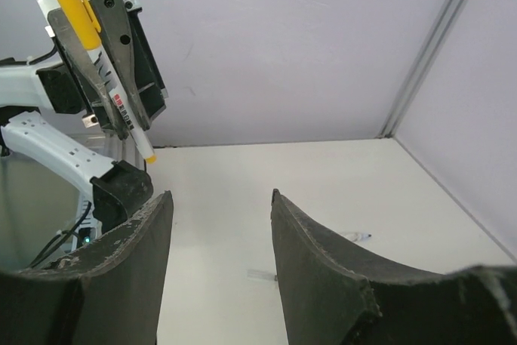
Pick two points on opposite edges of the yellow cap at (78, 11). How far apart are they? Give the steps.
Actual span ≈ 1.4 cm
Endpoints: (67, 18), (89, 5)
Apparent span = √((89 − 67)² + (18 − 5)²) = 26 px
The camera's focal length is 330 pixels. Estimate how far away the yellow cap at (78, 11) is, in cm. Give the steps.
Depth = focal length × actual span ÷ apparent span = 330 × 1.4 ÷ 26 = 17.8 cm
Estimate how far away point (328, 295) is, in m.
0.07
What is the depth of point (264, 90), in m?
0.82
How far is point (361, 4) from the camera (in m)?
0.73
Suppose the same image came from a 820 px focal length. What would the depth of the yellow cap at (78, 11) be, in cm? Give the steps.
Depth = focal length × actual span ÷ apparent span = 820 × 1.4 ÷ 26 = 44.2 cm
